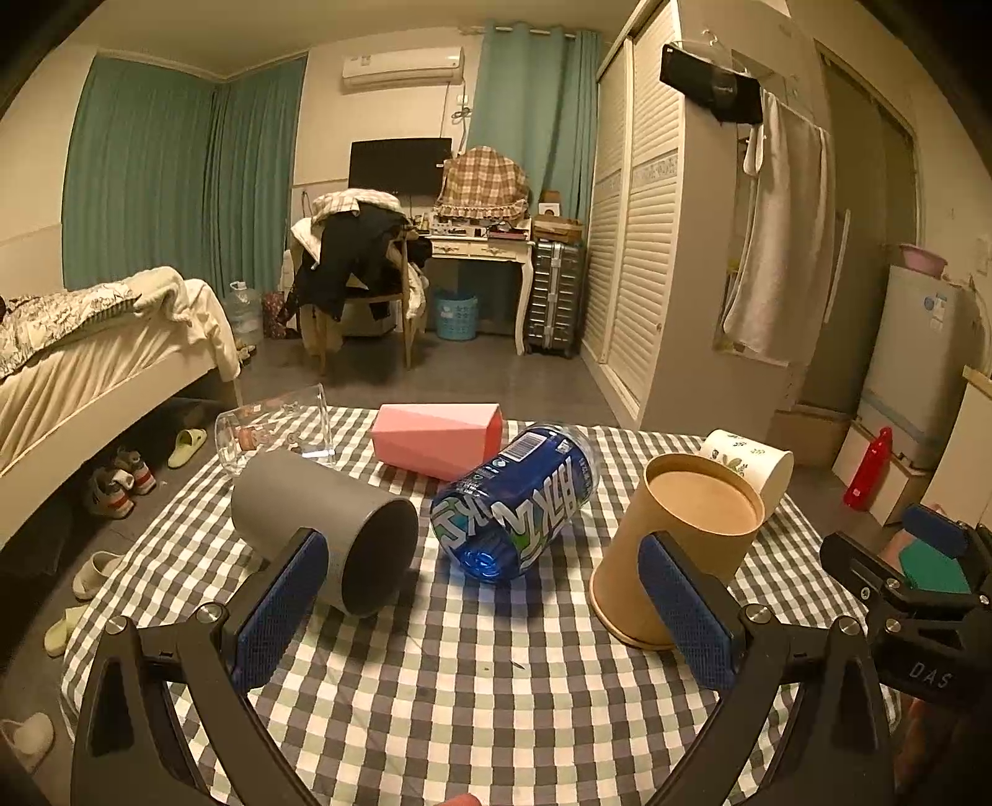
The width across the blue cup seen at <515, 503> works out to 2.4 inches.
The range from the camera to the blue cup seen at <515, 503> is 7.8 inches.
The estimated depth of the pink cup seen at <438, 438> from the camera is 11.3 inches.
